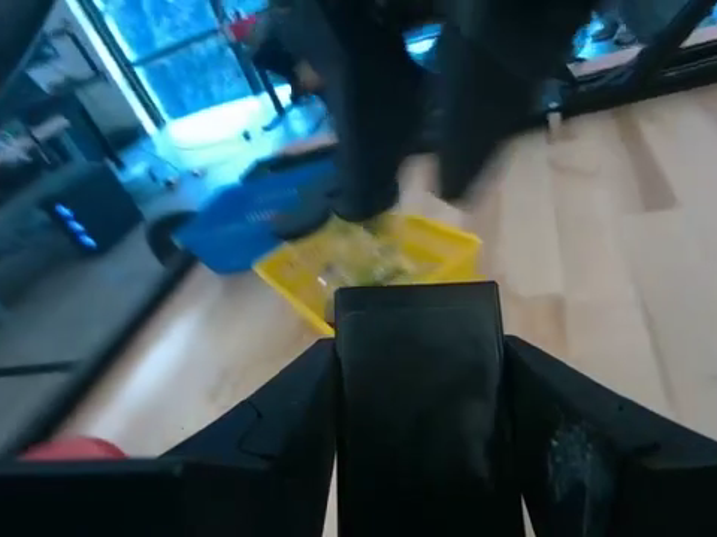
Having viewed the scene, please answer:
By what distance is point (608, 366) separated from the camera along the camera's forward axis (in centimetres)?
26.1

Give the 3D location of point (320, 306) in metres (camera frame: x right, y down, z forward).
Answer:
(-0.031, 0.031, 0.397)

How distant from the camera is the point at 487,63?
115 millimetres

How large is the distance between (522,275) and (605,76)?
1.001 ft

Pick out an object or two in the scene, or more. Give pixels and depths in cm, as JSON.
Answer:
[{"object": "black block", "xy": [417, 382], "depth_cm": 9.2}]

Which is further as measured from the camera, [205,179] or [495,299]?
[205,179]

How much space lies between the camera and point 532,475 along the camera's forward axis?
3.34 inches

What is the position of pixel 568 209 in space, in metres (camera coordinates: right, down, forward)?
(0.174, -0.049, 0.393)

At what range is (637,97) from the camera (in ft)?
1.637

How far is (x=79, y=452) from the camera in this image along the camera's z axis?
0.330 m

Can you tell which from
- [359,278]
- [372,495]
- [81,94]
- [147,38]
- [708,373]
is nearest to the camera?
[372,495]

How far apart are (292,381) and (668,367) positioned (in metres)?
0.243

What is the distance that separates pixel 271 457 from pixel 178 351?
415mm

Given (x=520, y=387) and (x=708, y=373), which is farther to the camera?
(x=708, y=373)

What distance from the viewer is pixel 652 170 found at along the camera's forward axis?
39.3cm

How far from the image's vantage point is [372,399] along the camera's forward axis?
9.1 cm

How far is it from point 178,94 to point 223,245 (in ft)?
15.197

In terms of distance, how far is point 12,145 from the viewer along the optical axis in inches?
124.91
